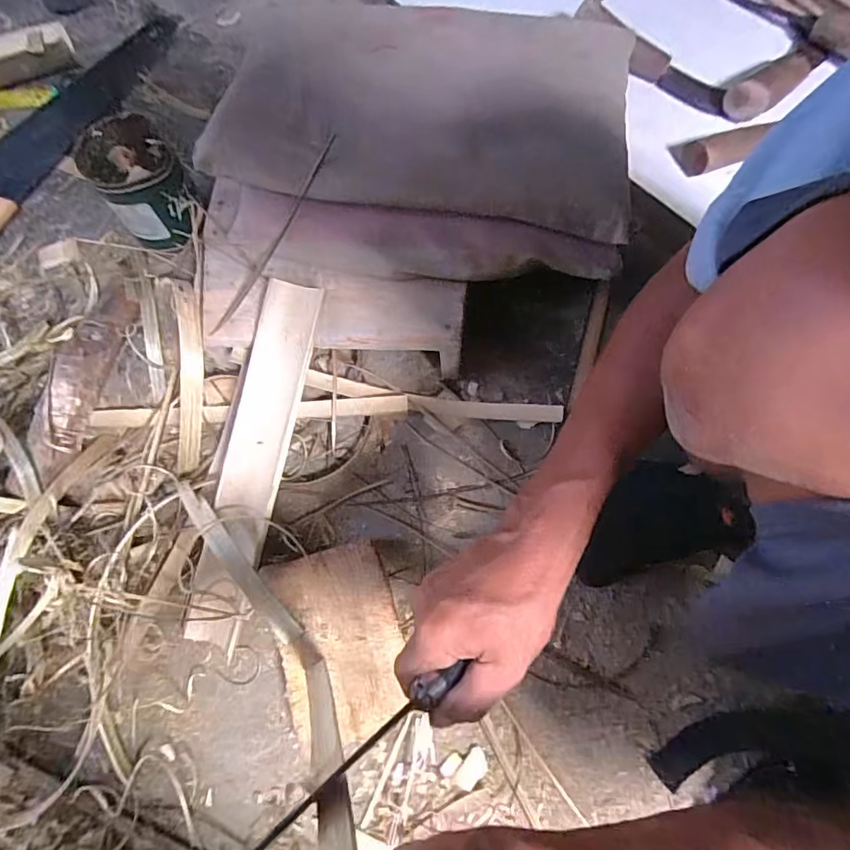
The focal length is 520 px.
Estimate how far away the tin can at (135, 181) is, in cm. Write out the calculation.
Edges: (94, 125), (189, 240)
Actual span ≈ 17.3 cm
Span in pixels = √((189 - 94)² + (240 - 125)²) = 149 px
Distance from the camera = focal length · actual span / span in pixels = 520 · 17.3 / 149 = 60.4 cm
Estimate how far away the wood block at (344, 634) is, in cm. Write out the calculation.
Edges: (313, 553), (351, 751)
Actual span ≈ 19.0 cm
Span in pixels = √((351 - 313)² + (751 - 553)²) = 202 px
Distance from the camera = focal length · actual span / span in pixels = 520 · 19.0 / 202 = 48.9 cm
